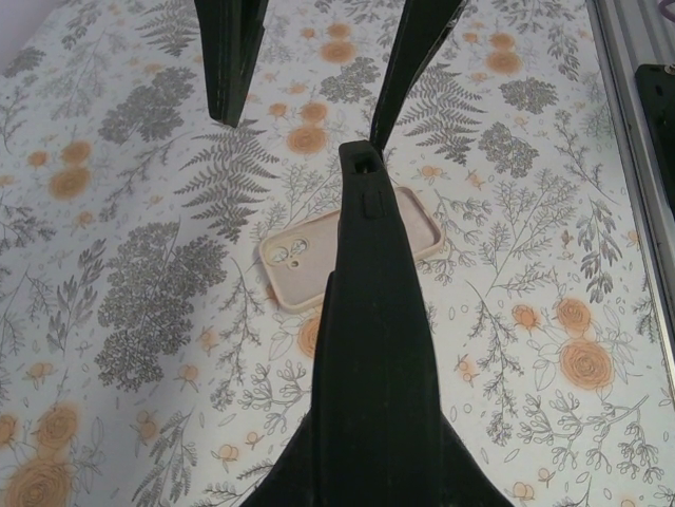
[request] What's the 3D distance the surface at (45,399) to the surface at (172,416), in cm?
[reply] Roughly 10.0 cm
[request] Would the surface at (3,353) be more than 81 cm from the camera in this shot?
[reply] No
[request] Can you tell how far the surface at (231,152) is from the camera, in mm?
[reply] Roughly 472 mm
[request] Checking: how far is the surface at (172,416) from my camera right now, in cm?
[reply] Roughly 34.0 cm
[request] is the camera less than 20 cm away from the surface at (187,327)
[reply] No
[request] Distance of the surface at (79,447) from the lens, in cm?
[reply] Roughly 33.5 cm
